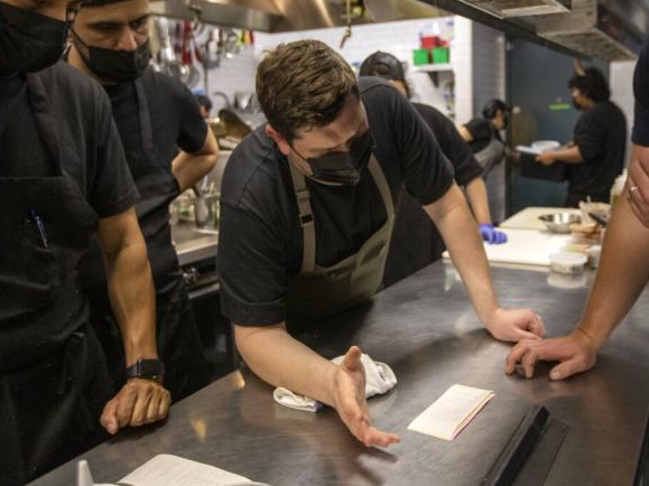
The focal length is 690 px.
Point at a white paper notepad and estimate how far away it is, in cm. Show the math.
Position in the image: (178, 478)
Edges: (122, 478), (248, 480)
Apparent size = sqrt((248 - 122)^2 + (480 - 478)^2) = 126 px
Real size: about 13.7 cm
Distance from the camera = focal length * real size / apparent size = 690 * 13.7 / 126 = 75.0 cm
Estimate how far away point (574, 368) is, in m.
0.98
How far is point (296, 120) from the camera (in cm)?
91.7
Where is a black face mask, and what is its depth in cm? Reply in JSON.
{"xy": [18, 36], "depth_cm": 83.2}
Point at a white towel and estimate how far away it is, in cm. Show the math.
Position in the image: (372, 389)
Edges: (275, 401), (392, 372)
Apparent size = sqrt((392 - 275)^2 + (401 - 372)^2) = 121 px
Real size: about 16.2 cm
Distance from the camera = focal length * real size / apparent size = 690 * 16.2 / 121 = 92.4 cm
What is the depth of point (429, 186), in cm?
124.6
